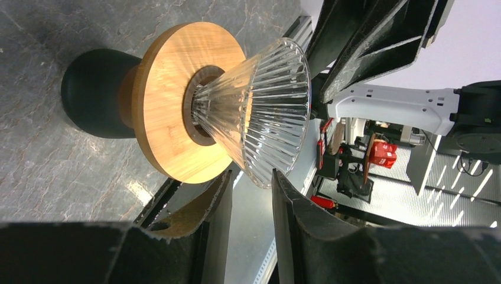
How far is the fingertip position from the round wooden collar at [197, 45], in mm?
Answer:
95
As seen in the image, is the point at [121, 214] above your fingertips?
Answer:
no
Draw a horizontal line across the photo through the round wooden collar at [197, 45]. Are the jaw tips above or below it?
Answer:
below
